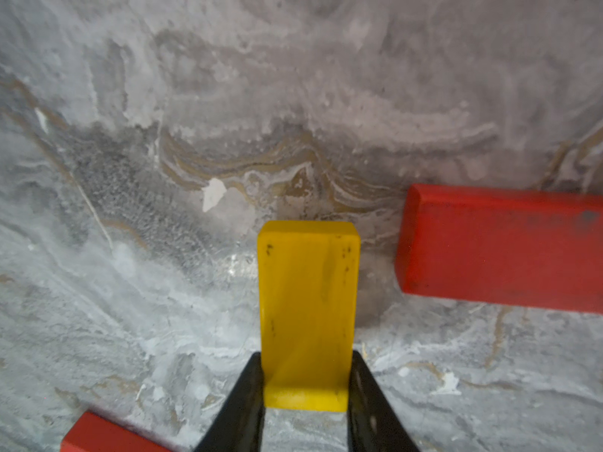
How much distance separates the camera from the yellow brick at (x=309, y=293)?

7.1 centimetres

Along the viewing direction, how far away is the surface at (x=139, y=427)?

15.0 centimetres

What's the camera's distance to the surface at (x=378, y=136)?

7.5 centimetres

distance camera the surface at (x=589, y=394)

9.8 centimetres

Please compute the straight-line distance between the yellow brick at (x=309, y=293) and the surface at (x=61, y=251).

11.0 centimetres

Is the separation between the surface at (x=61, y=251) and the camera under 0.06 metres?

no

